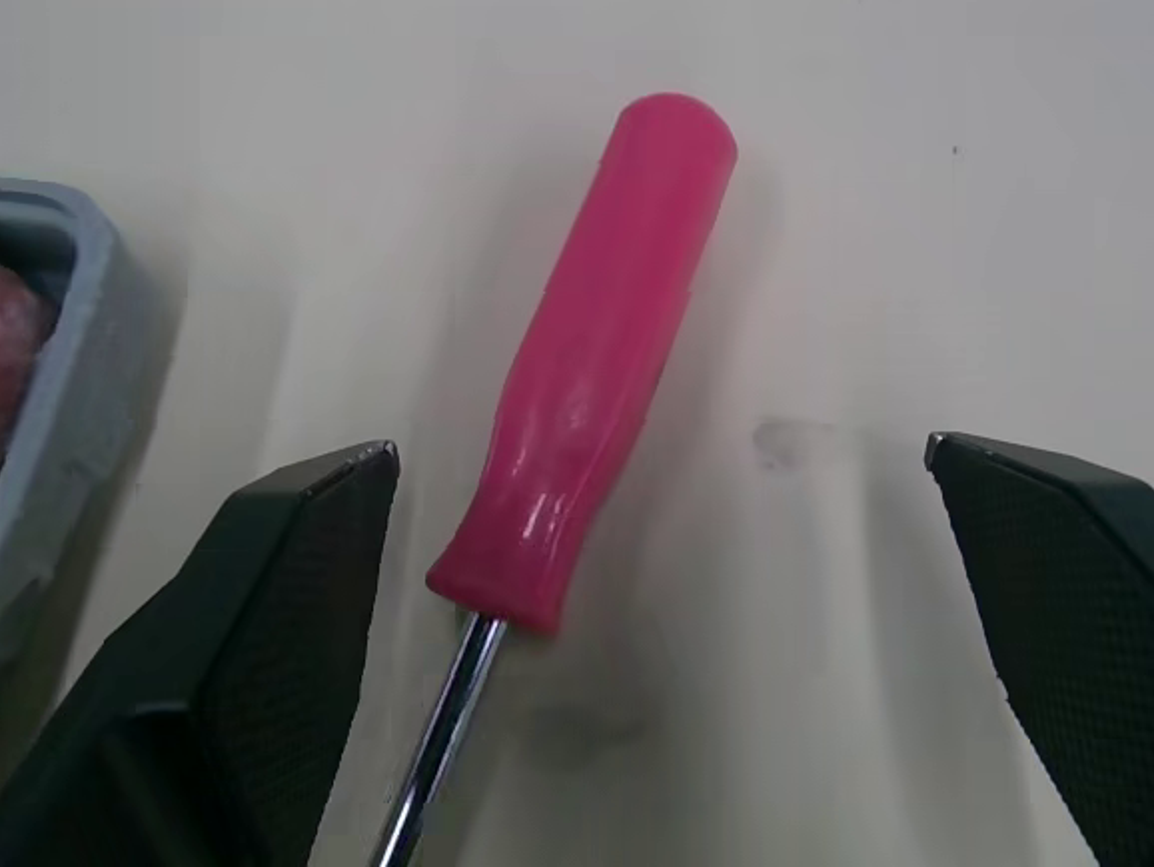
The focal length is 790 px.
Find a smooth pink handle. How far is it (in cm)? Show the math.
Location: (585, 372)
Edge pixels: (528, 332), (655, 385)
Span in the image = sqrt((655 - 528)^2 + (385 - 332)^2) = 138 px
Real span ≈ 2.0 cm
Distance from the camera = focal length * real span / span in the image = 790 * 2.0 / 138 = 11.4 cm
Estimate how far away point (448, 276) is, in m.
0.141
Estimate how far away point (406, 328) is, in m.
0.137
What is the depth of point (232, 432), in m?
0.129
